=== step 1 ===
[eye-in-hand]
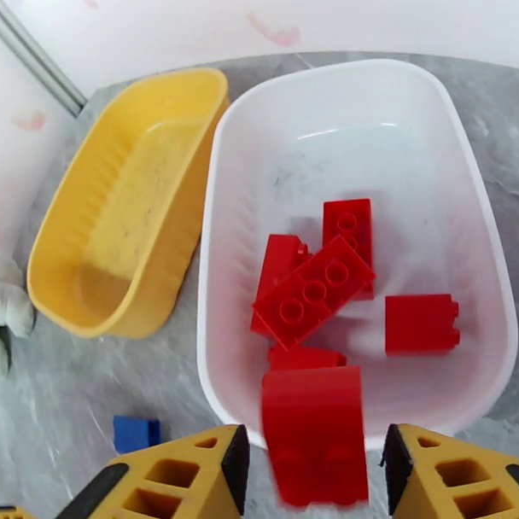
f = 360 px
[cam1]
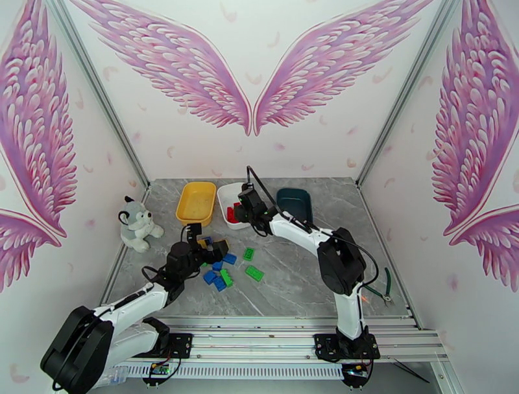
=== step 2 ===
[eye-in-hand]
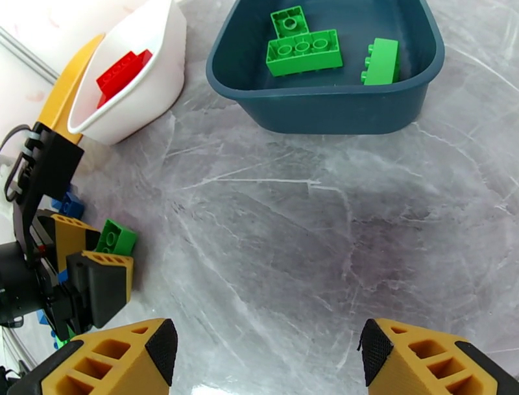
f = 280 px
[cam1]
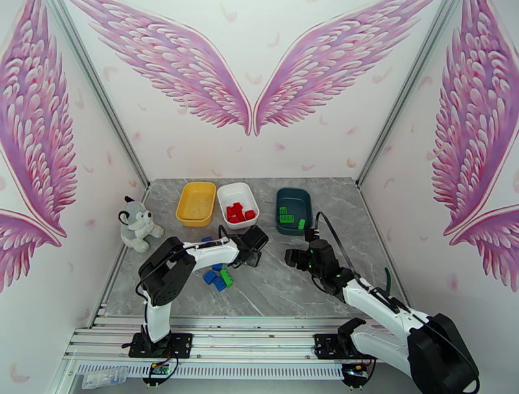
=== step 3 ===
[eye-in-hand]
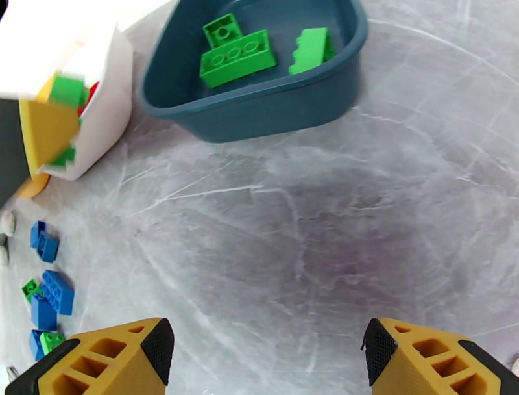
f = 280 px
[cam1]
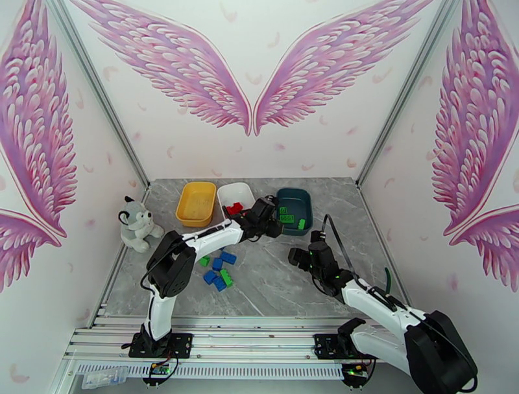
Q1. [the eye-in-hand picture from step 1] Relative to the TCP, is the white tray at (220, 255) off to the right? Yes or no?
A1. no

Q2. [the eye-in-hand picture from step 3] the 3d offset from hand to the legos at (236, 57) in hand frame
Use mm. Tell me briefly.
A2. Should be 26 mm left, 95 mm up and 180 mm forward.

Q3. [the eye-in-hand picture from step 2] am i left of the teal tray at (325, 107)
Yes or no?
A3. yes

